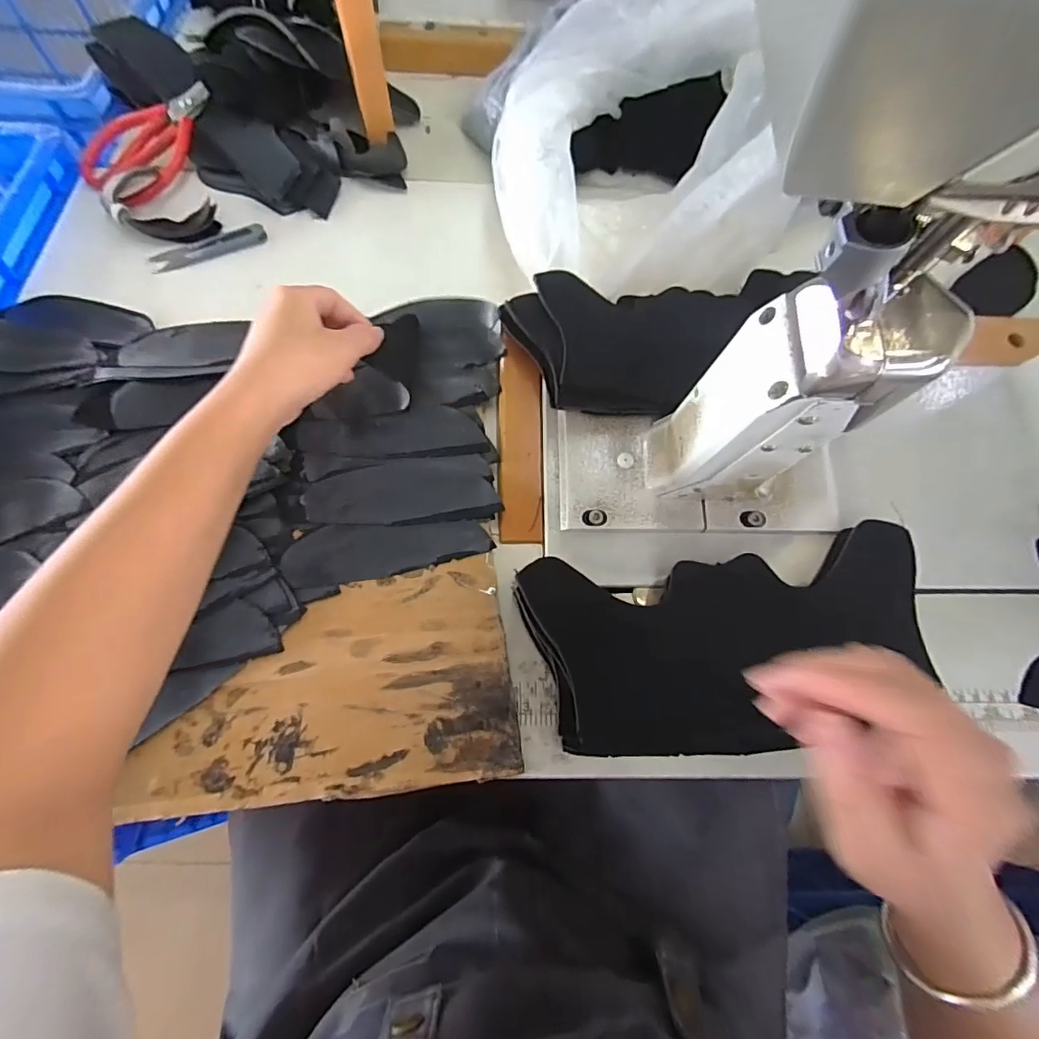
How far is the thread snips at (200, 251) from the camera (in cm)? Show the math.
Opposite edges: (153, 265), (265, 231)
True size ~ 10.5 cm
Size in the image = sqrt((265 - 153)**2 + (265 - 231)**2) = 117 px
Focal length ~ 510 px
Depth = focal length * true size / size in the image = 510 * 10.5 / 117 = 45.8 cm
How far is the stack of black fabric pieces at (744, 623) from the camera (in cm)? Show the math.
Opposite edges: (530, 639), (916, 596)
True size ~ 25.0 cm
Size in the image = sqrt((916 - 530)**2 + (639 - 596)**2) = 388 px
Depth = focal length * true size / size in the image = 510 * 25.0 / 388 = 32.9 cm
